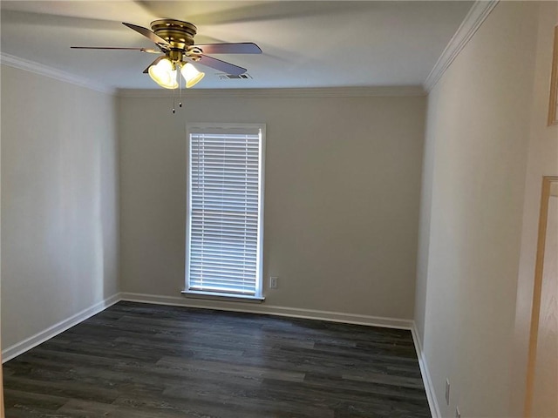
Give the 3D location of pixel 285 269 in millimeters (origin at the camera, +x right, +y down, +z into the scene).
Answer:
(72, 669, 4637)

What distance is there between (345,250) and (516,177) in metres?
3.05

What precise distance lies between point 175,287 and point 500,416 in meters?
3.95

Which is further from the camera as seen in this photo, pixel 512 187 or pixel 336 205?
pixel 336 205

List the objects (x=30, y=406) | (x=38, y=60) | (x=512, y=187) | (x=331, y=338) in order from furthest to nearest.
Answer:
1. (x=331, y=338)
2. (x=38, y=60)
3. (x=30, y=406)
4. (x=512, y=187)

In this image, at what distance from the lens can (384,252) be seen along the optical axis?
14.4ft

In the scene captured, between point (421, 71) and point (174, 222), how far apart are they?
3.03 m

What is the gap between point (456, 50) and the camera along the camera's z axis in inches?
103

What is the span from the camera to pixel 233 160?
465 centimetres

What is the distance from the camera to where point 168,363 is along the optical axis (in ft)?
11.5

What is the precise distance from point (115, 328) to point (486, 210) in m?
3.67

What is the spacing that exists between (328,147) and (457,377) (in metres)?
2.69

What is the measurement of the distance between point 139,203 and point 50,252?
1.21 meters

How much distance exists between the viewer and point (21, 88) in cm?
348

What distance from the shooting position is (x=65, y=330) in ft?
13.4

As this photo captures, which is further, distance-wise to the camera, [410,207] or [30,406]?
[410,207]

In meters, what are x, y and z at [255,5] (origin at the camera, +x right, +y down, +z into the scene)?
(-0.12, -1.05, 2.16)

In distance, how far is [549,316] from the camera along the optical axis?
906mm

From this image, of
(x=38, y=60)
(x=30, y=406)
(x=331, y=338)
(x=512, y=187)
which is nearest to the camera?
(x=512, y=187)

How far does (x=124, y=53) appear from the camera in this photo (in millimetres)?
3121

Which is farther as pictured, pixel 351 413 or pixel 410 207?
pixel 410 207

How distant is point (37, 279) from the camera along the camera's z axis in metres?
3.75

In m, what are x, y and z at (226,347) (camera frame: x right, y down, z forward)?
(-0.48, 1.27, 3.84)
